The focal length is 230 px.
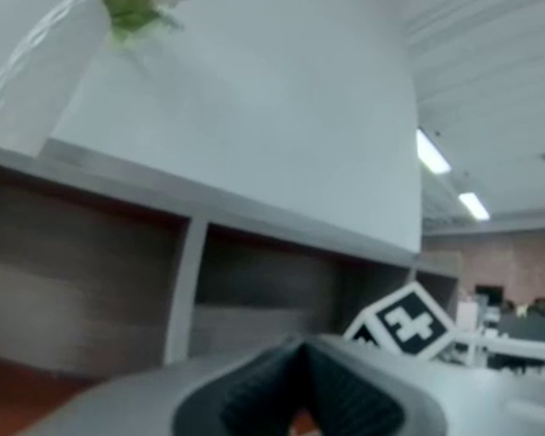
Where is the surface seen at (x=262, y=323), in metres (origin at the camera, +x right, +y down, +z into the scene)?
(-0.017, 0.159, 0.326)

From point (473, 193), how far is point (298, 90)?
439.9 centimetres

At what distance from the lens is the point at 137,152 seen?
0.869ft

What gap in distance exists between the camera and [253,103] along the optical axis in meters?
0.36

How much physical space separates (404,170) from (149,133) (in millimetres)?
634

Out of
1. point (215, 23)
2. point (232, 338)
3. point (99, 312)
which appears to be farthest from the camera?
point (215, 23)

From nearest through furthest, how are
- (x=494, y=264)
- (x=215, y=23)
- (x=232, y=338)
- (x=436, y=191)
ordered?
(x=232, y=338), (x=215, y=23), (x=436, y=191), (x=494, y=264)

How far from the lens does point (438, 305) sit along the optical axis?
44.0 centimetres

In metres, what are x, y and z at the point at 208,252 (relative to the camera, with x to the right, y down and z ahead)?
(-0.087, 0.046, 0.303)

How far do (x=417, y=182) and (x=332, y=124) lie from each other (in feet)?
1.28

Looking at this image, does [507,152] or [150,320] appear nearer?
[150,320]

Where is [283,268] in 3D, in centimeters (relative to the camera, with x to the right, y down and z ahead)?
(1.7, 8.1, 35.6)

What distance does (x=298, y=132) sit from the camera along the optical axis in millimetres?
399

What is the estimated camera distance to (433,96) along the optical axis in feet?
5.51

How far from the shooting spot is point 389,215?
0.52 metres

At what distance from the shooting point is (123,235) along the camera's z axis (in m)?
0.25

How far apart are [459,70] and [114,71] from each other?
7.467ft

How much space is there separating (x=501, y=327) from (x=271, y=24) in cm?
282.2

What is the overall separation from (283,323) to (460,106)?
2.57 meters

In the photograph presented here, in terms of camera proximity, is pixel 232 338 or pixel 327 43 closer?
pixel 232 338

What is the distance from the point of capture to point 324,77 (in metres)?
0.46

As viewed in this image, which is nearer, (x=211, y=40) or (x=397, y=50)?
(x=211, y=40)

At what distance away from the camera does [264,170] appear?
35.4cm
